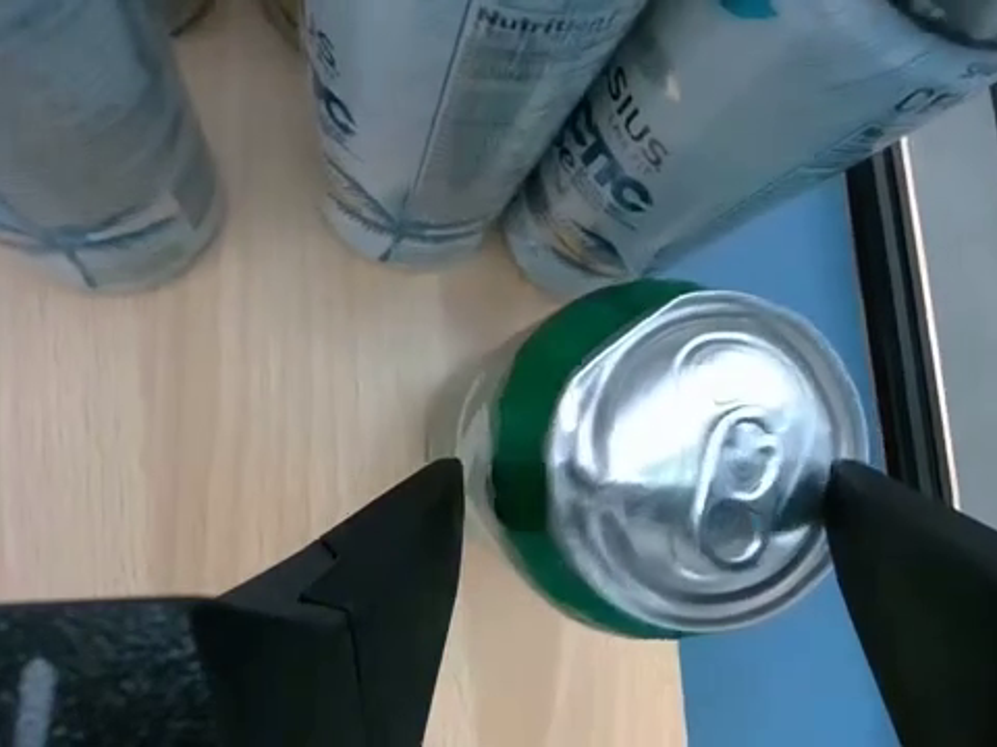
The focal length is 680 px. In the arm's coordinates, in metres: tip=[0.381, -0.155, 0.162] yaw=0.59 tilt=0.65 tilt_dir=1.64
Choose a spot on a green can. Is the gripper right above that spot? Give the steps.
Green can: pixel (676, 488)
Where the gripper would land: (655, 492)
Gap right in the picture ≈ 0.000 m
Gap up in the picture ≈ 0.000 m
Picture right, in the arm's axes = (cos(yaw), sin(yaw)) = (cos(0.59), sin(0.59)) = (0.831, 0.556)
Picture up, in the arm's axes = (-sin(yaw), cos(yaw)) = (-0.556, 0.831)
Move = gap right × picture right + gap up × picture up = 0.000 × (0.831, 0.556) + 0.000 × (-0.556, 0.831) = (0.000, 0.000) m
New position = tip + move = (0.381, -0.155) + (0.000, 0.000) = (0.381, -0.155) m
Distance to move = √(0.000² + 0.000²) = 0.000 m
Lined up (within 0.02 m)? 0.000 < 0.02, so yes
